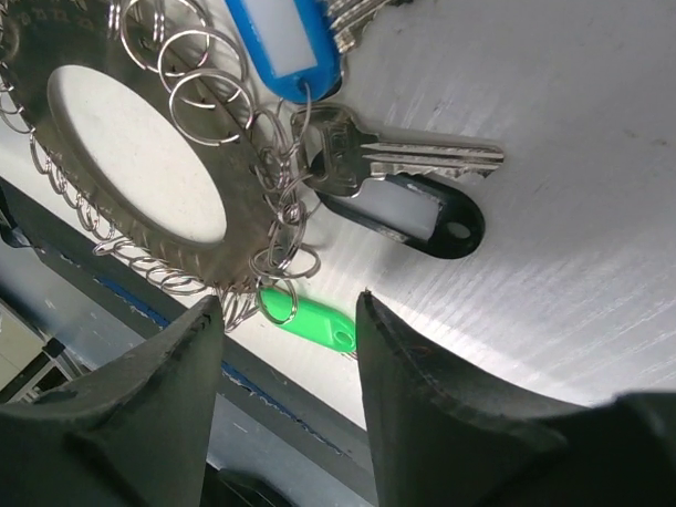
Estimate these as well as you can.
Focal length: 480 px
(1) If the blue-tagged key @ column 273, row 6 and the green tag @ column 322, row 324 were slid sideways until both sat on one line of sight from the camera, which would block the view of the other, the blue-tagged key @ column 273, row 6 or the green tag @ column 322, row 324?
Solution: The blue-tagged key
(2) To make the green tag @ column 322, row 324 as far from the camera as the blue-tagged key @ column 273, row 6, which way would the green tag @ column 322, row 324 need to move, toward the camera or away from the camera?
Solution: Toward the camera
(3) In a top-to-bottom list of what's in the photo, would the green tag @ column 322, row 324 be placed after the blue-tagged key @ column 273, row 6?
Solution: Yes
